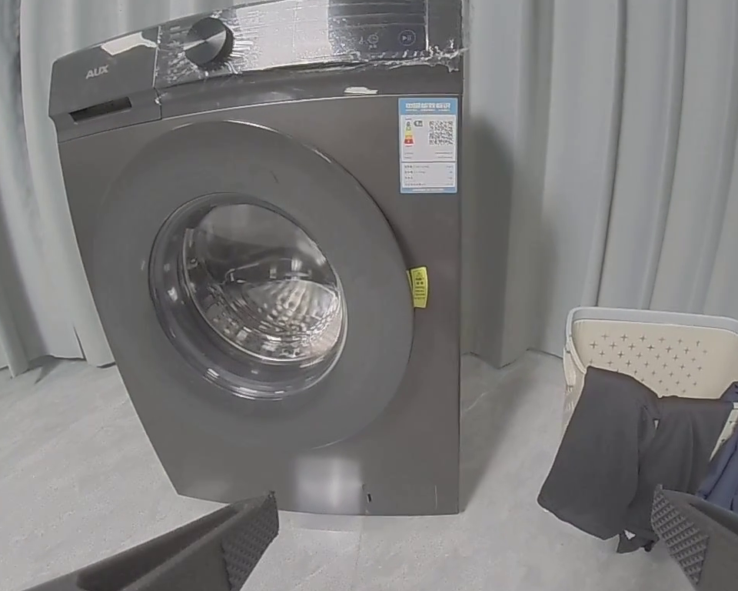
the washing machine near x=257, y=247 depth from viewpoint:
0.60 m
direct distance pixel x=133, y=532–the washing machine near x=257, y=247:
0.65 m
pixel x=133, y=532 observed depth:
0.71 m
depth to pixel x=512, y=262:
0.96 m
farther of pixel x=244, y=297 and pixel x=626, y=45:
pixel x=626, y=45
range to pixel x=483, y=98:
0.88 m
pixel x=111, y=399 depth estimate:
1.16 m
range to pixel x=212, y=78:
0.44 m
